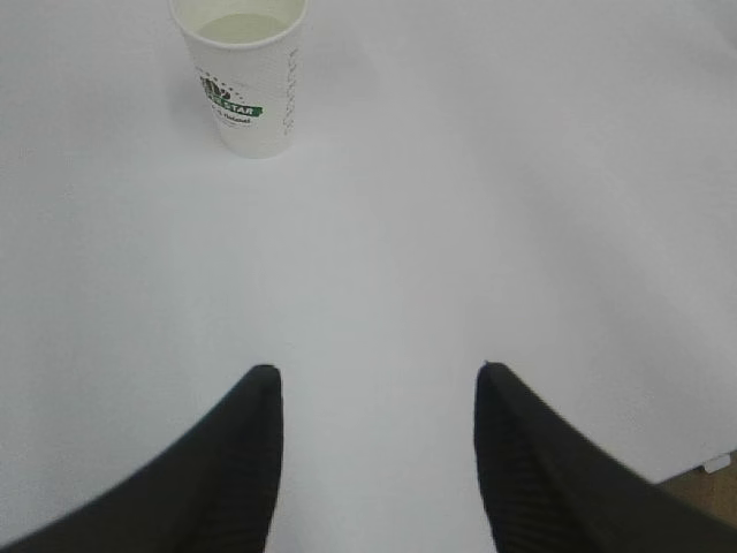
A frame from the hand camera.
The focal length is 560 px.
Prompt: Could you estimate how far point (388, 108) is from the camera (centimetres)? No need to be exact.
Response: ~49 cm

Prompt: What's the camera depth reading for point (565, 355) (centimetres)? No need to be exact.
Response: ~38 cm

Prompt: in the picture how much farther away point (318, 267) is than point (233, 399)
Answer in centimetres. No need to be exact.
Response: ~30 cm

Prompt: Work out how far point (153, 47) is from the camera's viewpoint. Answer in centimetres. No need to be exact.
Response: ~51 cm

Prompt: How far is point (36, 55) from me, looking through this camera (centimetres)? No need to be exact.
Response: ~50 cm

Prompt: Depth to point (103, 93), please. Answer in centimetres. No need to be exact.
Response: ~48 cm

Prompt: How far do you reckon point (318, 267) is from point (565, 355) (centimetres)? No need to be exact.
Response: ~18 cm

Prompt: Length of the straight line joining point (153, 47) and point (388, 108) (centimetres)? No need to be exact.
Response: ~22 cm

